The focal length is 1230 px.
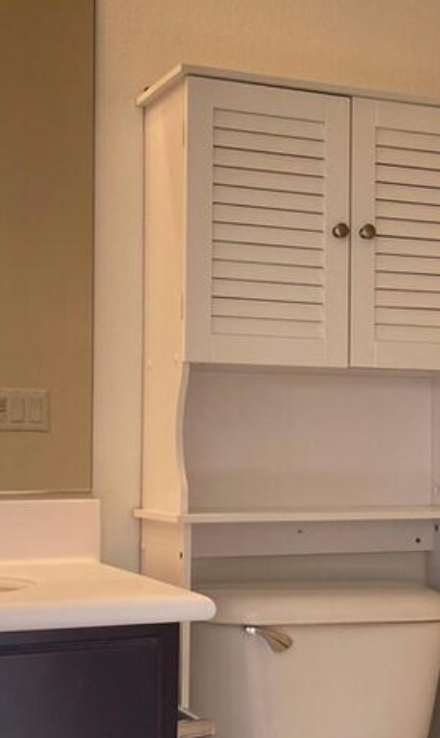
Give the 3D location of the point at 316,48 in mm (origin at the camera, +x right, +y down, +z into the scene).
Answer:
(183, -605, 2349)

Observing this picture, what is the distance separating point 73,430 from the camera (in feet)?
6.80

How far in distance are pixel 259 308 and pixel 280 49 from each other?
562 millimetres

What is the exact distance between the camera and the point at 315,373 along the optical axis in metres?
2.26

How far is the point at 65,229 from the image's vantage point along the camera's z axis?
2.09 metres

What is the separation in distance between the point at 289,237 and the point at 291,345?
0.59 ft

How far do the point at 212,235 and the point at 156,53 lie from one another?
1.36 ft

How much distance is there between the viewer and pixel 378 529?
2.35 meters

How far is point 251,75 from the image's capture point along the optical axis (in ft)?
6.70

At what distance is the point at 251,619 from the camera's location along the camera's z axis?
6.53ft

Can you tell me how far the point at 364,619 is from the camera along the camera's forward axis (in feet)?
6.74

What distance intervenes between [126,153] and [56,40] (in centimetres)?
22

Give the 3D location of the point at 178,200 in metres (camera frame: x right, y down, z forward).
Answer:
(-0.07, -0.28, 2.03)

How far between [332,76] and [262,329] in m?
0.59

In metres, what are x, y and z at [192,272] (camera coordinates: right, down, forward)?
(-0.04, -0.16, 2.00)

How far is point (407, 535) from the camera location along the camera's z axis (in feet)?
7.80

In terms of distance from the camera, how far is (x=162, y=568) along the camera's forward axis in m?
2.05

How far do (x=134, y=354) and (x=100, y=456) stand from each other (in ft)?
0.62
